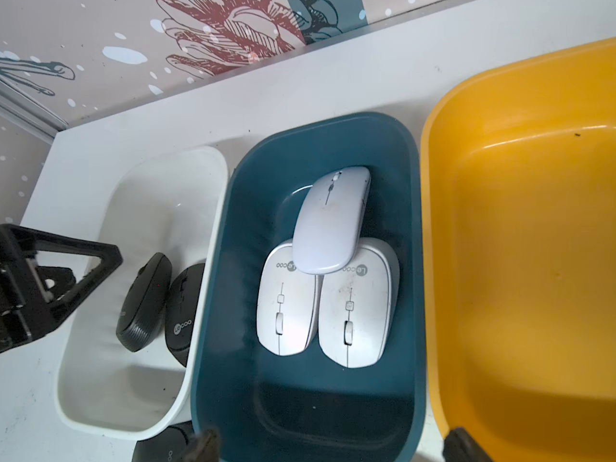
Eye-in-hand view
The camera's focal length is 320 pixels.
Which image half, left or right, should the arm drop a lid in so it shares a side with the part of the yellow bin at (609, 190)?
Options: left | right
right

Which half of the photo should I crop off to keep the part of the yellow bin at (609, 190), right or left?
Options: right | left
left

